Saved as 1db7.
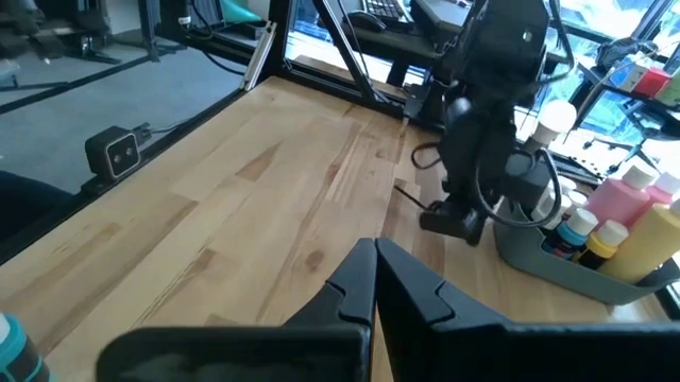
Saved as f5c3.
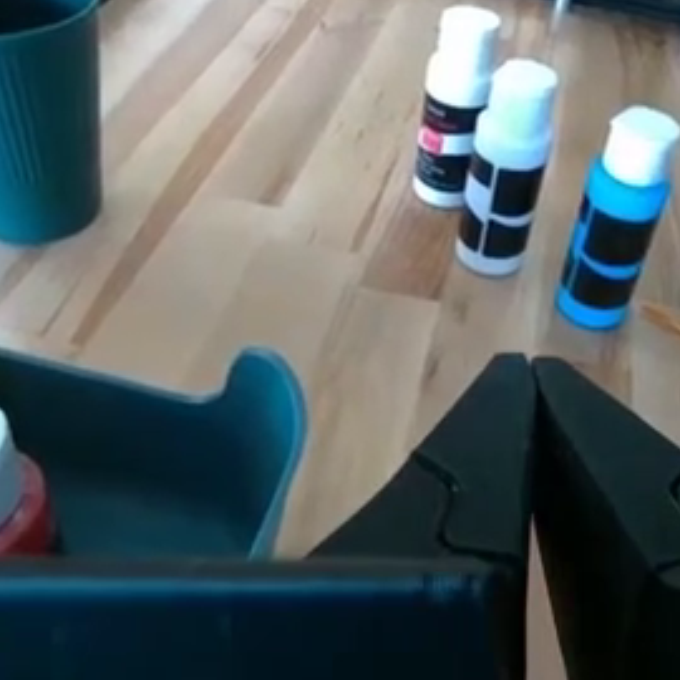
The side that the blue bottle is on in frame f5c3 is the right.
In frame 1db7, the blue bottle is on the right.
